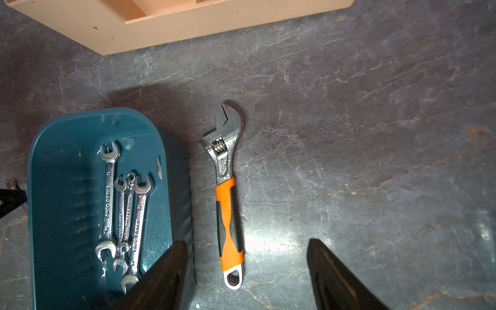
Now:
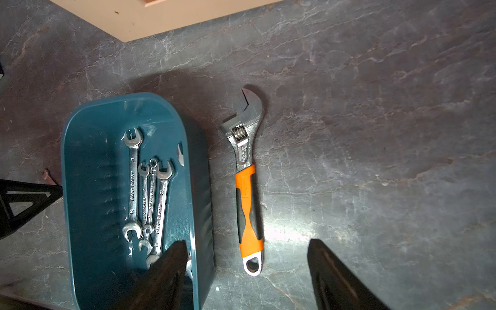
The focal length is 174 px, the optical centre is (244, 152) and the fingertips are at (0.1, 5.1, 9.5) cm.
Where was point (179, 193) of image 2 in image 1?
[158, 208]
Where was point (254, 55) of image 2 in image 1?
[233, 73]
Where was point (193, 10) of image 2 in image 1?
[174, 29]
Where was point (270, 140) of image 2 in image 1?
[249, 153]
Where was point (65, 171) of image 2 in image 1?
[31, 187]
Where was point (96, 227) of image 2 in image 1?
[65, 248]
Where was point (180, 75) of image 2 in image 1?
[160, 89]
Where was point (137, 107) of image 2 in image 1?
[115, 121]
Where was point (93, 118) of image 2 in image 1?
[66, 132]
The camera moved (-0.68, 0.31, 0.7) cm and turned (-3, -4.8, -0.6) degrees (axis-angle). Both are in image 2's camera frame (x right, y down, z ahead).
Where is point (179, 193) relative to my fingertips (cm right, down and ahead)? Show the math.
Match in image 1: (158, 208)
Lens distortion: small
Corrected for the turn = (158, 208) rotated by (3, 4.8, 0.6) degrees = (176, 195)
Parallax in x = 176 - 179 = -3 px, too small to triangulate
Depth ≈ 23.5 cm
Right of the camera ≈ -8.9 cm
Down from the camera ≈ 5.2 cm
Offset = (right, down, depth) - fingertips = (-8.9, 5.2, 23.5) - (0.1, 5.1, 9.5) = (-9.0, 0.1, 14.0) cm
Between the fingers? no
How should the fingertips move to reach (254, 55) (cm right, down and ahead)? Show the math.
Match in image 1: (233, 73)
Lens distortion: small
Corrected for the turn = (233, 73) rotated by (3, 4.8, 0.6) degrees = (248, 62)
Parallax in y = 62 - 55 = 7 px, too small to triangulate
Depth ≈ 20.8 cm
Right of the camera ≈ 1.1 cm
Down from the camera ≈ -10.9 cm
Offset = (right, down, depth) - fingertips = (1.1, -10.9, 20.8) - (0.1, 5.1, 9.5) = (1.0, -16.0, 11.3) cm
Between the fingers? no
